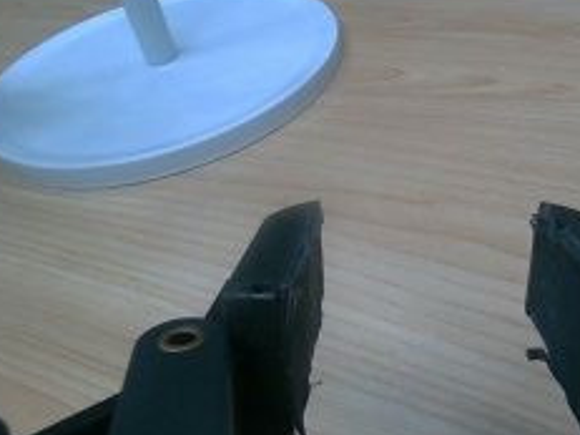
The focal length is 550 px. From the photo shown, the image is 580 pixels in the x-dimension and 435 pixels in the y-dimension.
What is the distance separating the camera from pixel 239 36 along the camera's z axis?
339 mm

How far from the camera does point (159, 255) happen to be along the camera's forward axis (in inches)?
8.95

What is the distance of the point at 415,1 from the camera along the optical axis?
35.3 cm

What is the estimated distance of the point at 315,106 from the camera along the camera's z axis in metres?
0.283

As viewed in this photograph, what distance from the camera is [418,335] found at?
0.560 ft

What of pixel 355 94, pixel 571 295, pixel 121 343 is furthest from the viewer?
pixel 355 94

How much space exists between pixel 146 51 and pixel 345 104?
4.98 inches

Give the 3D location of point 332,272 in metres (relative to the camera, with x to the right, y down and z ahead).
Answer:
(0.016, 0.020, 0.199)

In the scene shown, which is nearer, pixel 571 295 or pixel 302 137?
pixel 571 295

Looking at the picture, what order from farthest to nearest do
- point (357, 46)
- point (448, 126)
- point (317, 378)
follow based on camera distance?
point (357, 46)
point (448, 126)
point (317, 378)

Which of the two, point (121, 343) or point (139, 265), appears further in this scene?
point (139, 265)

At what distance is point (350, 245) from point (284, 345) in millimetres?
134

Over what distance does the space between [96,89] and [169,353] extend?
28.8 centimetres

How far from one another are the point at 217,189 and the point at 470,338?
0.132m

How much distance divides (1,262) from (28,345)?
5.4 centimetres

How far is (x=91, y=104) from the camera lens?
1.032 ft

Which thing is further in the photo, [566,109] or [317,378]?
[566,109]

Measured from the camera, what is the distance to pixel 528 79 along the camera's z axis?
0.854ft

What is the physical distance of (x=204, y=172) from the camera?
26.2cm

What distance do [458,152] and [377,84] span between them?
7.4 cm

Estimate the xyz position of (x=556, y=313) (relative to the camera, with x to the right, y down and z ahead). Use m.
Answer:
(0.044, 0.016, 0.086)

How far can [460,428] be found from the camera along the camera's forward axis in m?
0.146

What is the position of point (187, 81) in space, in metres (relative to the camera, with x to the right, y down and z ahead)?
(-0.055, -0.074, 0.310)
